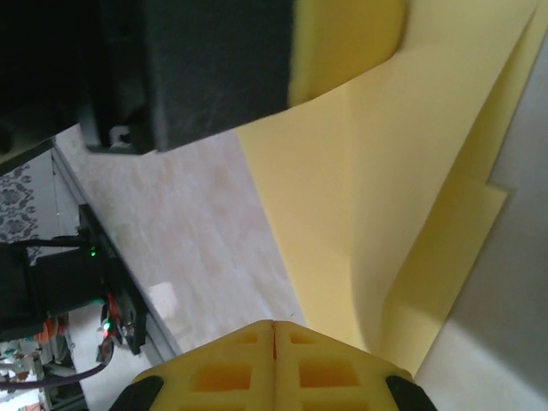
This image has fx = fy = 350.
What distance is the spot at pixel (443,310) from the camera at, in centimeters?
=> 9.9 cm.
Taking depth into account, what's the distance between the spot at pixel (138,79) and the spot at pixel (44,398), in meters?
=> 3.835 m.
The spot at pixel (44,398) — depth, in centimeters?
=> 293.4 cm.
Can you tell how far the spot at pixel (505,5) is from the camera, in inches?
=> 3.0 in.
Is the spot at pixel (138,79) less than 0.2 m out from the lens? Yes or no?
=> Yes.
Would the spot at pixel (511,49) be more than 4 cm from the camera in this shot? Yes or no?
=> Yes.
